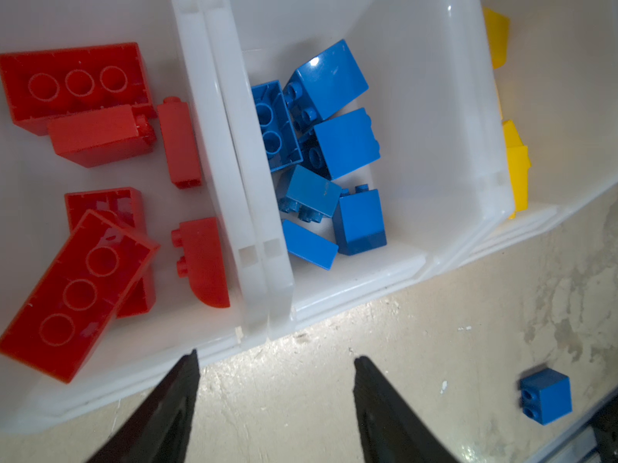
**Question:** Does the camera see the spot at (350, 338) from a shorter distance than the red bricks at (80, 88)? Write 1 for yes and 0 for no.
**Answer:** 0

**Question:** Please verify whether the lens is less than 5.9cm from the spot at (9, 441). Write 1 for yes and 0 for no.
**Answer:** 0

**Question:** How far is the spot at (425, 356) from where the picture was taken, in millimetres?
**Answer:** about 233mm

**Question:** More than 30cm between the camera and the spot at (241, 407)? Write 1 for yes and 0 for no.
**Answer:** 0

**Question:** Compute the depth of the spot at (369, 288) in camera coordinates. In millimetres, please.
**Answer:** about 162mm

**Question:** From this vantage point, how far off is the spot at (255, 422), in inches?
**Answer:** about 7.2in

